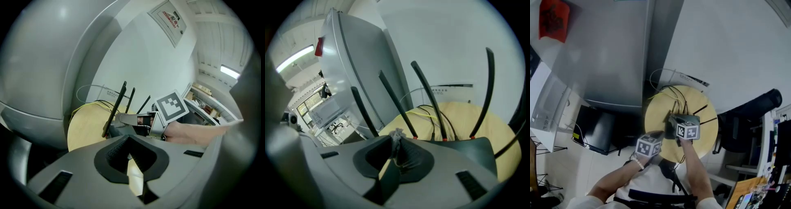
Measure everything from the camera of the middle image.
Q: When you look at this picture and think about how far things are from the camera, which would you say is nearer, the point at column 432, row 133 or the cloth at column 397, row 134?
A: The cloth at column 397, row 134
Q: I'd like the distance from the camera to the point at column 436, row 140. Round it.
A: 6 in
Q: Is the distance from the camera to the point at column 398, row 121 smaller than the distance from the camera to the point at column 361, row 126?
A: Yes
